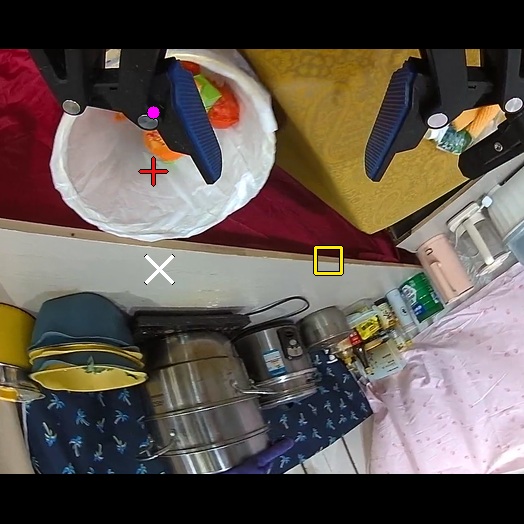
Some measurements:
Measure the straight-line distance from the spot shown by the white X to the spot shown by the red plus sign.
0.155 m
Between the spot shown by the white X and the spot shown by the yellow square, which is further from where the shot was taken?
the spot shown by the yellow square
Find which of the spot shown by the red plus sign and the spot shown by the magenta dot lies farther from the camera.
the spot shown by the red plus sign
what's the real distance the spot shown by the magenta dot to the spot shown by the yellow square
0.574 m
